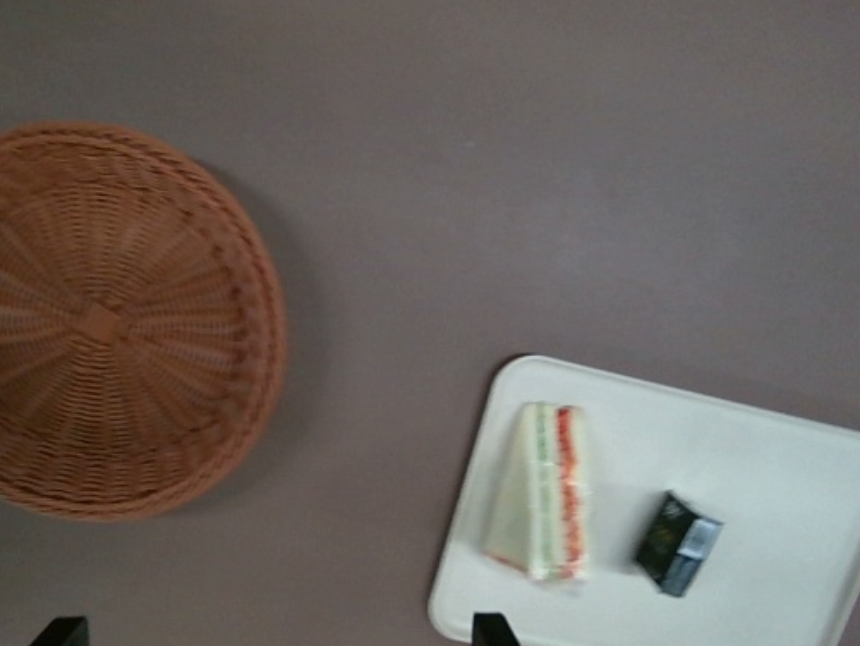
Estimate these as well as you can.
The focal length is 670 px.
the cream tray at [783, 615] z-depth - 60.6 cm
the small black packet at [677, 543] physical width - 5.4 cm
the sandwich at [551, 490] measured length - 14.6 cm
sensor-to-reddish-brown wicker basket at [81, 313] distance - 52.4 cm
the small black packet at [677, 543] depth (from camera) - 53.8 cm
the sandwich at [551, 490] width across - 7.5 cm
